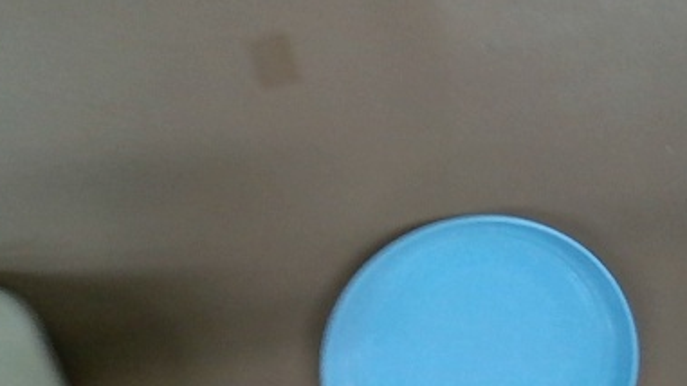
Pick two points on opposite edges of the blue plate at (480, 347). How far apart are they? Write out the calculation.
Physical size: about 20.0 cm
Edges: (321, 362), (637, 362)
Size in pixels = 637 - 321 = 316 px
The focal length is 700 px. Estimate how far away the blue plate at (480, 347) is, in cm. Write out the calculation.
Distance = focal length * physical size / size in pixels = 700 * 20.0 / 316 = 44.3 cm
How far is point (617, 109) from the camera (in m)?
0.429
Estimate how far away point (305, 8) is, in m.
0.404
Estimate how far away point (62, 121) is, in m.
0.409
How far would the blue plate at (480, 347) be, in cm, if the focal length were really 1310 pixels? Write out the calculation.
Distance = focal length * physical size / size in pixels = 1310 * 20.0 / 316 = 82.9 cm
